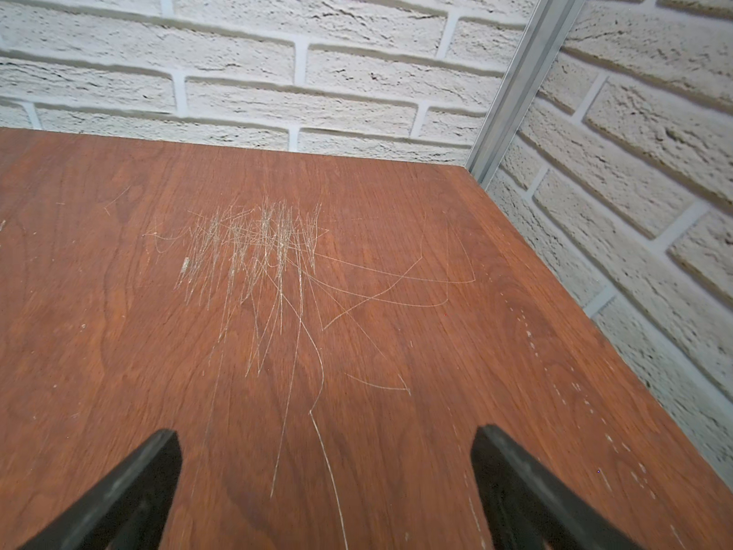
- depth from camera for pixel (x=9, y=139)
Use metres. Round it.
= 0.27
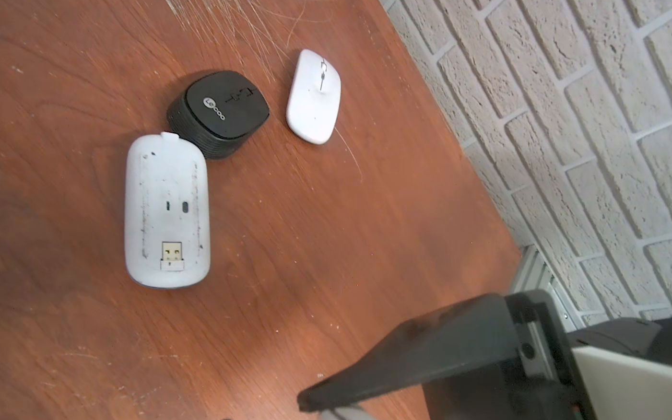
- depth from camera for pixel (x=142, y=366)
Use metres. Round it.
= 0.22
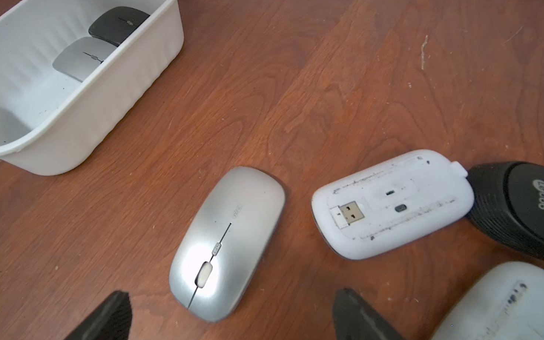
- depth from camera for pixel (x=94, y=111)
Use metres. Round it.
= 0.20
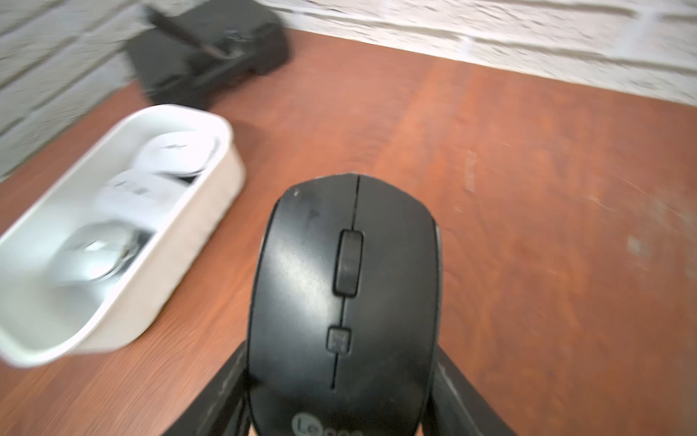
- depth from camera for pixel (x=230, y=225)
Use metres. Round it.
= 0.28
